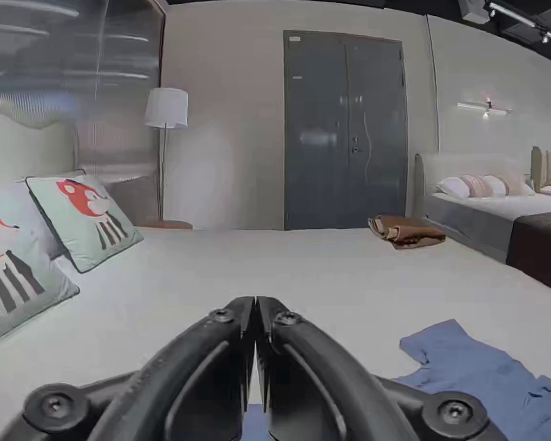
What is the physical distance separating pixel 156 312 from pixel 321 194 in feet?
8.37

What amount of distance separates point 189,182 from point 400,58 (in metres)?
2.89

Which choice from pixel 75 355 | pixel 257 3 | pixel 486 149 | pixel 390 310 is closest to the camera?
pixel 75 355

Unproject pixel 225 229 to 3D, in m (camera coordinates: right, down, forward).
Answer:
(-0.544, 0.103, 2.976)

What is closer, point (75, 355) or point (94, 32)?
point (75, 355)

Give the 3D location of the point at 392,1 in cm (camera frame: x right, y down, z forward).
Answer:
(154.8, -269.1, 246.8)

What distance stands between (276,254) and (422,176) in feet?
8.20

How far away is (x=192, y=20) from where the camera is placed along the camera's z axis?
8.052ft

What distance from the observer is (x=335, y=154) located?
2.88 m

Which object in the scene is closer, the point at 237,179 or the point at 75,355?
the point at 75,355

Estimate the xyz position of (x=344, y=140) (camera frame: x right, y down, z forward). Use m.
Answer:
(0.765, -0.862, 2.847)

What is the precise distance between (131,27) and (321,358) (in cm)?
276.5

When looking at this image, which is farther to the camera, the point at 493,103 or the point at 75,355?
the point at 493,103

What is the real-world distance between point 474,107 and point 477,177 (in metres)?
1.07

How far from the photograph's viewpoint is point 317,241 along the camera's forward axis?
1.19 metres

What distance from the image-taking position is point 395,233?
3.587ft

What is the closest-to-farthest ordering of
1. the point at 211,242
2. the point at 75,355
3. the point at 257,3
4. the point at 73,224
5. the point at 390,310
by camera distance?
the point at 75,355 < the point at 390,310 < the point at 73,224 < the point at 211,242 < the point at 257,3

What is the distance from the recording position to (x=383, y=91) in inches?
107.52

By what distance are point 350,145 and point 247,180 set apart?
119.0cm

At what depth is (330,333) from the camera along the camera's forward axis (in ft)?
1.79

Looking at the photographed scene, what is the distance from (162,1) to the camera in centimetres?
218.4

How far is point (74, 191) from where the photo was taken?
0.85m

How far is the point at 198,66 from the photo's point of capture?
2.59m
